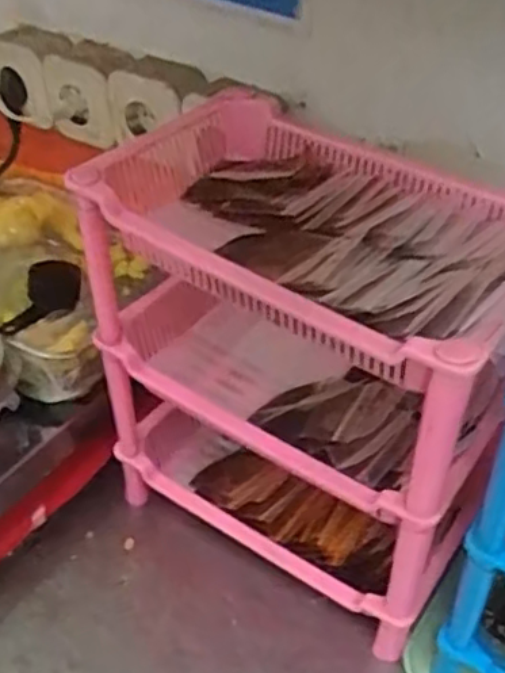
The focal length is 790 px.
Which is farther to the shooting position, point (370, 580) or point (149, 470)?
point (149, 470)

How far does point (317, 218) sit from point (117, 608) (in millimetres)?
379

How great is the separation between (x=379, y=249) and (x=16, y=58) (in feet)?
1.66

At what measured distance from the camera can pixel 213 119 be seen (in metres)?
0.64

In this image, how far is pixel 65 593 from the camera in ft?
2.27

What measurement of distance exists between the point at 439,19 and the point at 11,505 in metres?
0.53

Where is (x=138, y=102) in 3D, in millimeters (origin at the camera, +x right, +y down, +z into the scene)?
(-104, -215, 749)

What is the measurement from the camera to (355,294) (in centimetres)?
46.9

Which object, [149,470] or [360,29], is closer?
[360,29]

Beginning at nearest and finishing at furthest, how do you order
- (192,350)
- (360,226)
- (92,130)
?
(360,226)
(192,350)
(92,130)

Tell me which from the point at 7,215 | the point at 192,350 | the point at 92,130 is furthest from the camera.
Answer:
the point at 7,215

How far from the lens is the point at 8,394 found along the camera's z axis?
0.70 metres

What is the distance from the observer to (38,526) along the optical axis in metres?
0.73

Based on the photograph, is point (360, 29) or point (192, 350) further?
point (192, 350)

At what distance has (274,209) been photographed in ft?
1.89

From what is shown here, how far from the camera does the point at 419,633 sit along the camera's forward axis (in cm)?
63.0

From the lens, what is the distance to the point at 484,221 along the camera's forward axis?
538mm

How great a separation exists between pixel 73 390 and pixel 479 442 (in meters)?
0.37

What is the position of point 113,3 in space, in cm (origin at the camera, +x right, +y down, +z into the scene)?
(-13.2, -31.8, 78.3)

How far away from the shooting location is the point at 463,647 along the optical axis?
571mm

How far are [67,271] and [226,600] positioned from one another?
0.36 metres

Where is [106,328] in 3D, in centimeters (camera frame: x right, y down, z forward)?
(-11.3, -0.6, 61.9)

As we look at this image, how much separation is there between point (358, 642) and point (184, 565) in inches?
6.70
